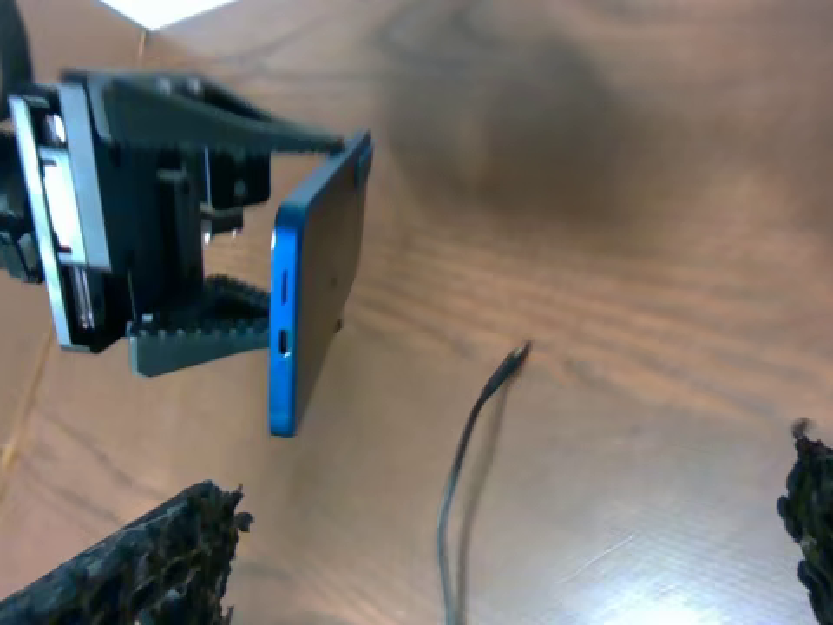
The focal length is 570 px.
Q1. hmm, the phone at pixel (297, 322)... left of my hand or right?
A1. left

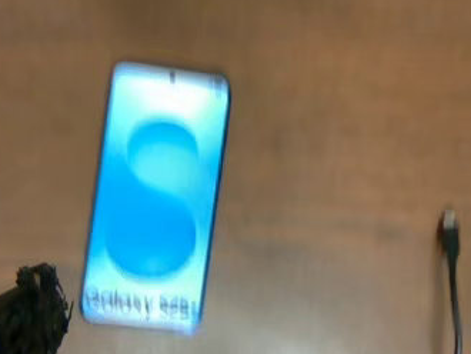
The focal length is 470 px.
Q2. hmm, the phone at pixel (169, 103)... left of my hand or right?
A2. left

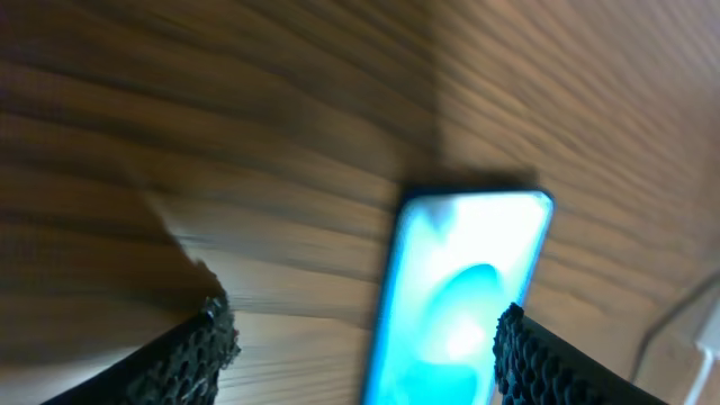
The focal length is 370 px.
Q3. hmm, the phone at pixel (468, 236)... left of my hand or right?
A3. right

